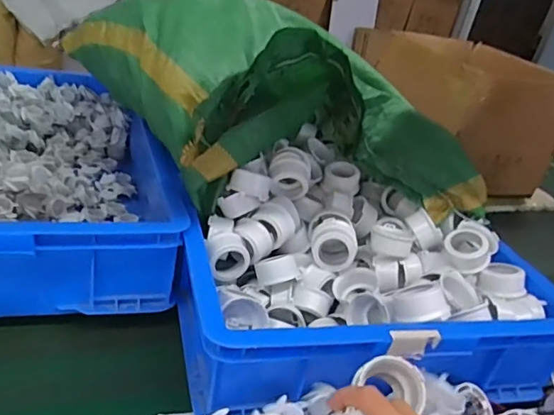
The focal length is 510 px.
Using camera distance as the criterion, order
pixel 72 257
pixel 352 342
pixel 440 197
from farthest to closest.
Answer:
pixel 440 197, pixel 72 257, pixel 352 342

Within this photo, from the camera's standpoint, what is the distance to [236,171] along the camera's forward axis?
24.40 inches

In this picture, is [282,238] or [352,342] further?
[282,238]

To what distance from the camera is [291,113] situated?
655mm

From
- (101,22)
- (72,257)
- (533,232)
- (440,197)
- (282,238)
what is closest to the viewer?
(72,257)

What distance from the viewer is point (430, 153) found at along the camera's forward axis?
72.3 cm

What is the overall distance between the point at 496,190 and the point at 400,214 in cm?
53.8

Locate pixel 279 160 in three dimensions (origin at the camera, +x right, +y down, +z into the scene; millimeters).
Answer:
(3, -59, 654)

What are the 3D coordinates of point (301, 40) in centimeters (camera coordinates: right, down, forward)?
(3.2, -21.8, 67.5)

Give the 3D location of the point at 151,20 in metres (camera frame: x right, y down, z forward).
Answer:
(-0.185, -0.276, 0.757)

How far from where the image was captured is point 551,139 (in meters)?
1.092

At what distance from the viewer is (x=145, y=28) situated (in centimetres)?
74.8

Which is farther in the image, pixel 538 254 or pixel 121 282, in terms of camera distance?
pixel 538 254

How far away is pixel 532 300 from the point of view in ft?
1.926

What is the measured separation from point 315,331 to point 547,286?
316 millimetres

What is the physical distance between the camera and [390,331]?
0.466 m

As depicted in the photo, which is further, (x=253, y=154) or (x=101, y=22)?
(x=101, y=22)

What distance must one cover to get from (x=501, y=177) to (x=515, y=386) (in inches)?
24.14

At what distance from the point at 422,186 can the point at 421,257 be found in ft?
0.311

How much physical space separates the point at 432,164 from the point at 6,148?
66.5 cm

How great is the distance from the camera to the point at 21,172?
2.267 feet

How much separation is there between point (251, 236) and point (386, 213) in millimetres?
219

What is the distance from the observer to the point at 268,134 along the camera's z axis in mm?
642
